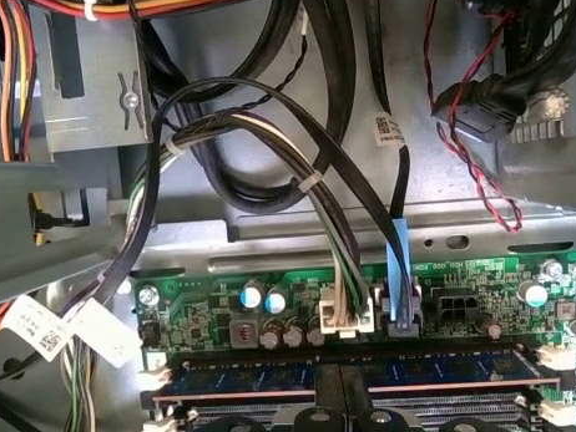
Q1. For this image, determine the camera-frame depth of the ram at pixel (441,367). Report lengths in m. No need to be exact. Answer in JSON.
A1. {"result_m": 0.17}

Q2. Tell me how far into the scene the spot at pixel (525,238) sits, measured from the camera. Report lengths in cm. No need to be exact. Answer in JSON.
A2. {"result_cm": 19}

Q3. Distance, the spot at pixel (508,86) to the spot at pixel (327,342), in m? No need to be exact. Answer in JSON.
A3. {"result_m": 0.11}

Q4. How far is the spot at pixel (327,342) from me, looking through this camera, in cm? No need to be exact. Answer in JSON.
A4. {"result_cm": 19}

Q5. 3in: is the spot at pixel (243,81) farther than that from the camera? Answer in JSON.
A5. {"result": true}

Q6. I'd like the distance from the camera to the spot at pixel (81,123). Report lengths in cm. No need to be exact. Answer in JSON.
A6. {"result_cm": 15}

